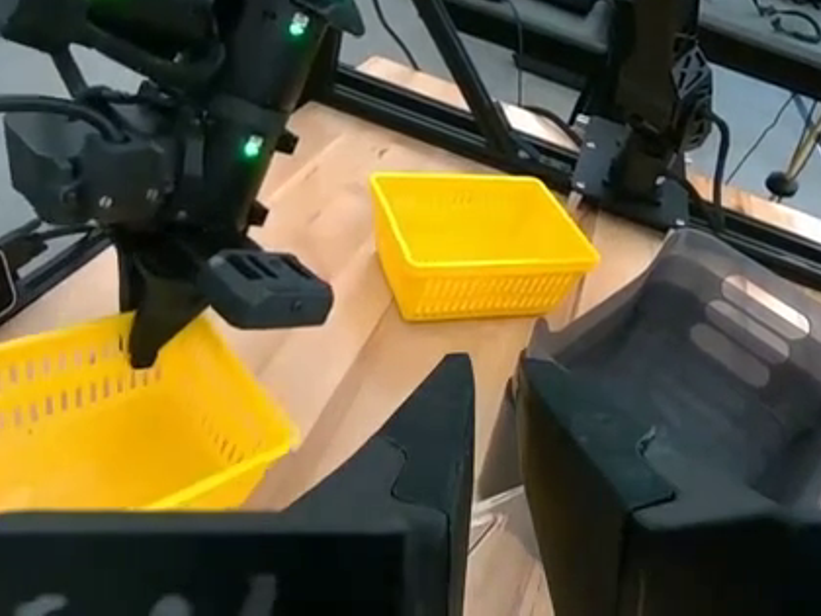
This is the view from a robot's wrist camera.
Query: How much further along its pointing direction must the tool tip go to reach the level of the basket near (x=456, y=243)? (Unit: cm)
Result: 41 cm
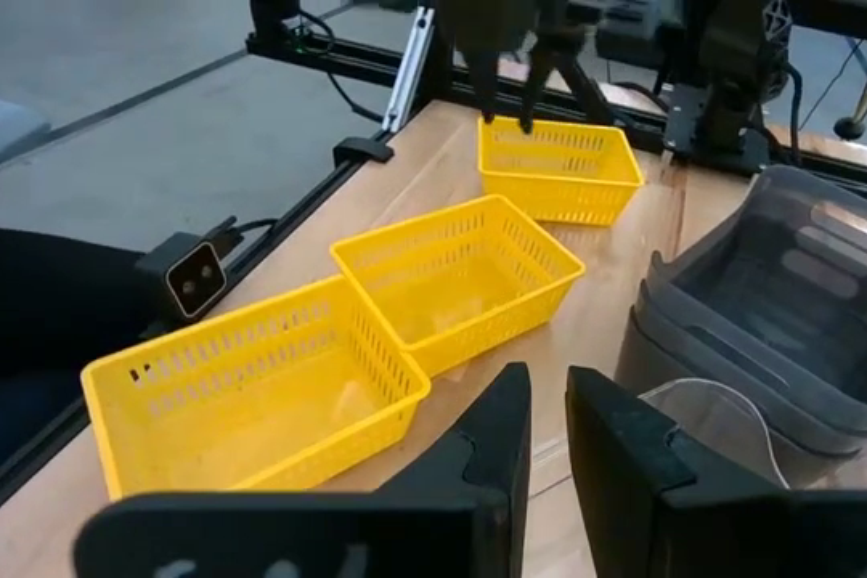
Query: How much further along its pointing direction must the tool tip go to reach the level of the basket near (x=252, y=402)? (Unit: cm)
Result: 19 cm
